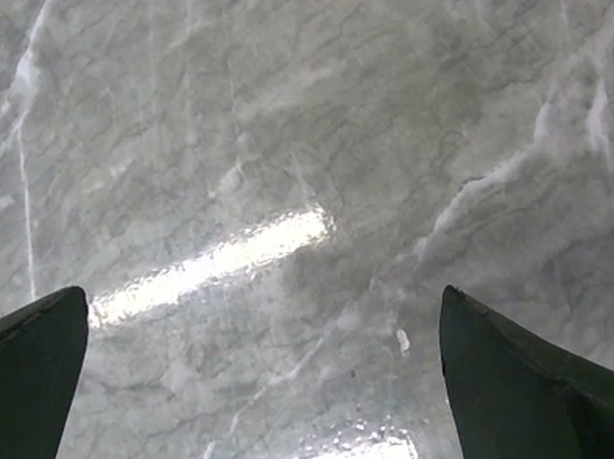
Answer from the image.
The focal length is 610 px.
**Which object has the greater depth, the spot at (546, 444) or the spot at (396, 458)?**
The spot at (396, 458)

**Tell me the distance from the viewpoint to the spot at (588, 24).**
18.8 cm

**Give me the depth of the spot at (474, 259).**
20.0 cm

**Tell me if the spot at (507, 361) is nearer to the camera than 7 cm. (Y/N)**
N

**How far would I have to move to get from the spot at (159, 377) to the spot at (396, 458) in a straight line?**
9.4 cm

**quick q: the spot at (247, 442) under 10 cm from the cam? (Y/N)**
N

**please estimate depth for the spot at (159, 377)**
23.6 cm

